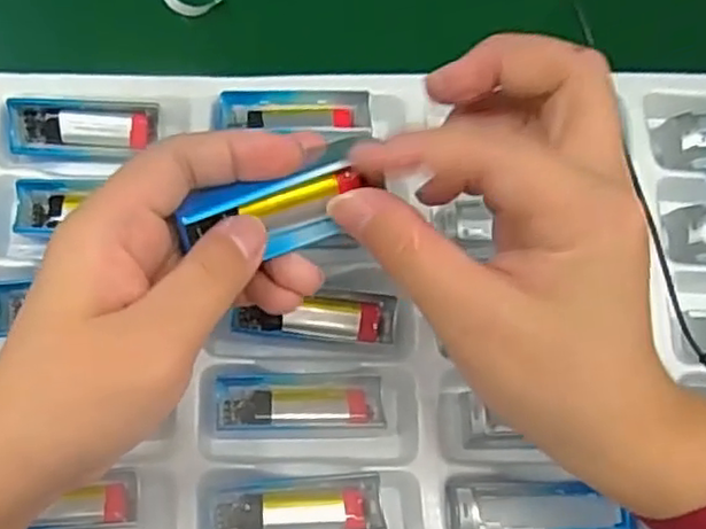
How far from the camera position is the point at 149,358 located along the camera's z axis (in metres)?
0.218

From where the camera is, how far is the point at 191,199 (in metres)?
0.251

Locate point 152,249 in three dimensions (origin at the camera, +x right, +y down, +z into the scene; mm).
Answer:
(-69, -5, 241)

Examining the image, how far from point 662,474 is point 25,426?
21.3 cm

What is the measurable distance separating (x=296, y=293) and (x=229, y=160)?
5.4cm

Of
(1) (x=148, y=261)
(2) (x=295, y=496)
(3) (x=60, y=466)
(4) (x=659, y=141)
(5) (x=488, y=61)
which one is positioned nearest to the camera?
(3) (x=60, y=466)

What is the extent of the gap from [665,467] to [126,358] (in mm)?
186

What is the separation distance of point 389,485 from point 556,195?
171mm

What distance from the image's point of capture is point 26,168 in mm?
364

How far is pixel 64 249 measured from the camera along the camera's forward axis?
22.4cm

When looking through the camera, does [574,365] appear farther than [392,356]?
No

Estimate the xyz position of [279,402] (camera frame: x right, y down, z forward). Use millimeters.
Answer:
(-36, 65, 337)

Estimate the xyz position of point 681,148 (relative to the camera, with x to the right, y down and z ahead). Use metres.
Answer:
(0.162, -0.056, 0.410)

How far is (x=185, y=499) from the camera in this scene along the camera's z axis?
0.311 meters

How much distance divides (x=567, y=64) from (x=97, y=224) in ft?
0.525

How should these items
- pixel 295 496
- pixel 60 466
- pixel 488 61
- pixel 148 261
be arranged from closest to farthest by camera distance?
pixel 60 466 < pixel 148 261 < pixel 488 61 < pixel 295 496

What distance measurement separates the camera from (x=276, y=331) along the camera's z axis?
0.353m

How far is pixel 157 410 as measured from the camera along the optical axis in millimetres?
227

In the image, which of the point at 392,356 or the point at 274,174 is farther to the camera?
the point at 392,356

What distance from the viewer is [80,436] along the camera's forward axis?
0.211 m

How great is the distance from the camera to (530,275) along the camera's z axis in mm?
244

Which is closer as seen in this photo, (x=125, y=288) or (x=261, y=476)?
(x=125, y=288)

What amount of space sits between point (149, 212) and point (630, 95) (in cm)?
27.7
